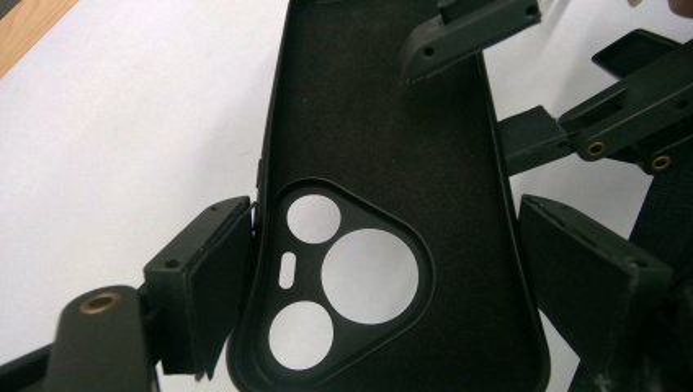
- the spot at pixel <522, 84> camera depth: 0.264 meters
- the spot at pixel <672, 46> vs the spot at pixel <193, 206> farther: the spot at pixel <193, 206>
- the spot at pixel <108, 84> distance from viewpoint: 0.304 meters
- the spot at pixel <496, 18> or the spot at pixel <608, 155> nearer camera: the spot at pixel <496, 18>
